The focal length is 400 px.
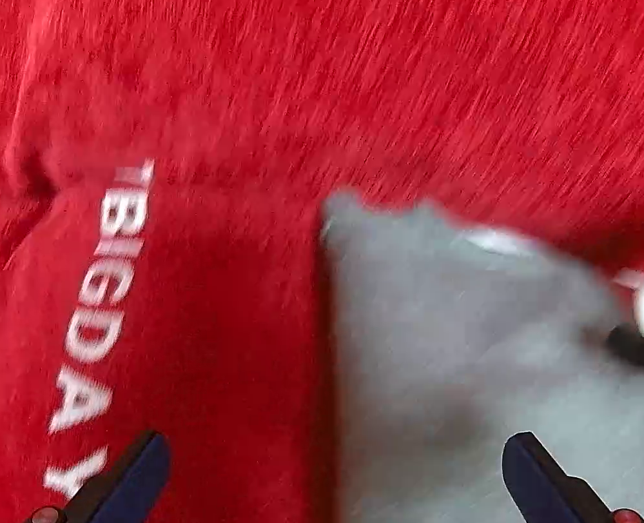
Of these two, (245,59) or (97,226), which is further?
(97,226)

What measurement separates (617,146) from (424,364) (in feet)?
0.555

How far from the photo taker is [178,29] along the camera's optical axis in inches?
6.18

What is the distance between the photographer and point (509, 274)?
23.9 cm

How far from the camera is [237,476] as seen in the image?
152 millimetres

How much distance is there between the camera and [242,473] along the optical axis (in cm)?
15.4

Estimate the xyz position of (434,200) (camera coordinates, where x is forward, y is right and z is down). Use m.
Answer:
(0.226, 0.065, -0.036)

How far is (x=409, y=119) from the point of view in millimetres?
187

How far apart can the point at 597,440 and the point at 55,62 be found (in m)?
0.370

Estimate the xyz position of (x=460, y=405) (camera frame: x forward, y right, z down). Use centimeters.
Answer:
(18.3, 7.0, 7.1)

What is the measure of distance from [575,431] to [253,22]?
26.4 centimetres

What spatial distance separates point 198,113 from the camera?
191 mm

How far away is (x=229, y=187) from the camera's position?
23.1 centimetres

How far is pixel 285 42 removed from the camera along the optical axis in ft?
0.533

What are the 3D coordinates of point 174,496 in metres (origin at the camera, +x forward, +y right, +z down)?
(0.143, -0.065, 0.099)

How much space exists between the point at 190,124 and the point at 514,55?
164 millimetres

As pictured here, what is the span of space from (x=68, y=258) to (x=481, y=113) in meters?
0.246

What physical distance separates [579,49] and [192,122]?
0.198 meters

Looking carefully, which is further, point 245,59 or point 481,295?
point 481,295

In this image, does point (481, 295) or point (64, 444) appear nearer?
point (64, 444)

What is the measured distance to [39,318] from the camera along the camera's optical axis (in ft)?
0.618
